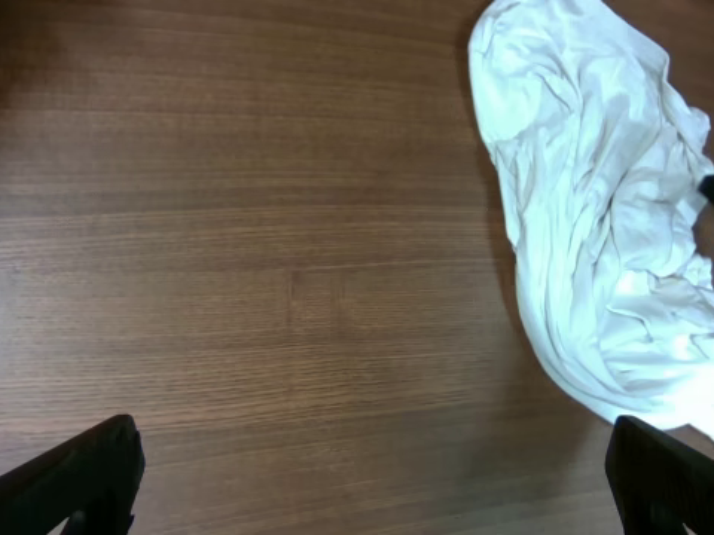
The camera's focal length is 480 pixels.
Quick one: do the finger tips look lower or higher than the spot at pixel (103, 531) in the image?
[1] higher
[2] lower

[1] higher

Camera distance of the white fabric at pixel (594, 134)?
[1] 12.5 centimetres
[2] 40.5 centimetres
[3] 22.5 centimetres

[2] 40.5 centimetres

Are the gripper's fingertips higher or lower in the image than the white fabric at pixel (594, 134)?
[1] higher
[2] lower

[2] lower

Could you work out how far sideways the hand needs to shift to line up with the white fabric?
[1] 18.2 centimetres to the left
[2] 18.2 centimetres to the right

[2] 18.2 centimetres to the right

